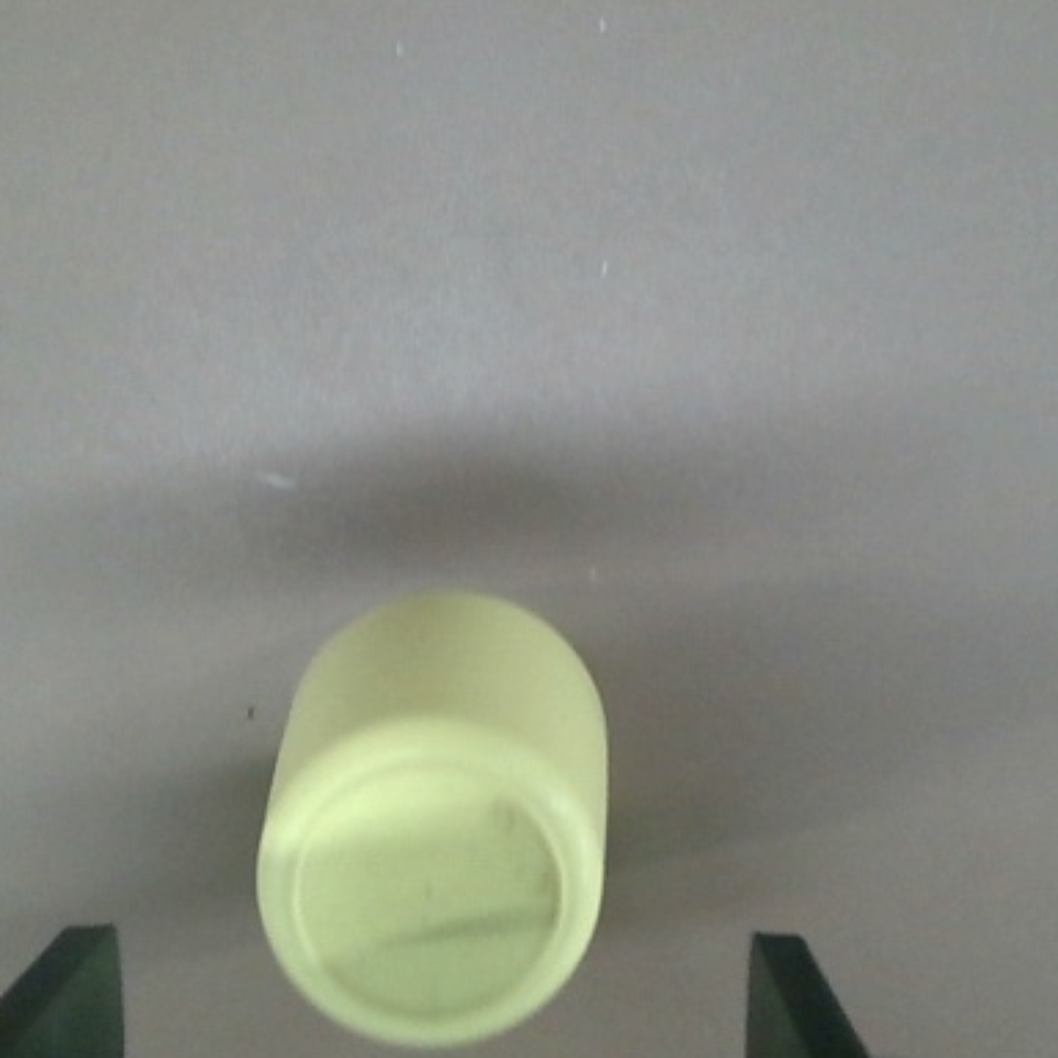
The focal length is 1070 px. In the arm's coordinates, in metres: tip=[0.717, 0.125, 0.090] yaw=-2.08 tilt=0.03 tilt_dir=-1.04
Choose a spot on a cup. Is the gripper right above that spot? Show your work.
Cup: pixel (439, 855)
Going straight down, the gripper lands at: (448, 931)
Gap right in the image: about -0.001 m
Gap up in the image: about 0.013 m
Image right, in the arm's axes = (cos(yaw), sin(yaw)) = (cos(-2.08), sin(-2.08)) = (-0.487, -0.873)
Image up, in the arm's axes = (-sin(yaw), cos(yaw)) = (0.873, -0.487)
Move = gap right * image right + gap up * image up = -0.001 * (-0.487, -0.873) + 0.013 * (0.873, -0.487) = (0.012, -0.005) m
Target = tip + move = (0.717, 0.125) + (0.012, -0.005) = (0.729, 0.120) m
Length of the move = sqrt(0.012^2 + (-0.005)^2) = 0.013 m
Lined up (within 0.02 m)? 0.013 < 0.02, so yes
